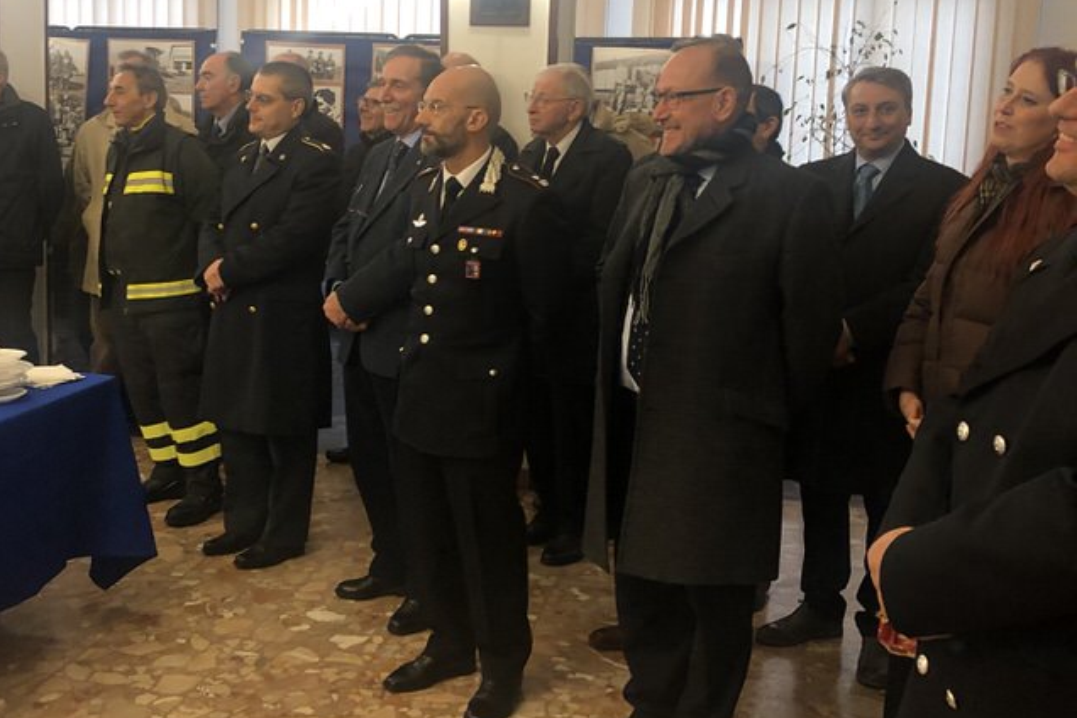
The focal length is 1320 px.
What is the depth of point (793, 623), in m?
4.069
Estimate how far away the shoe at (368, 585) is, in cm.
434.8
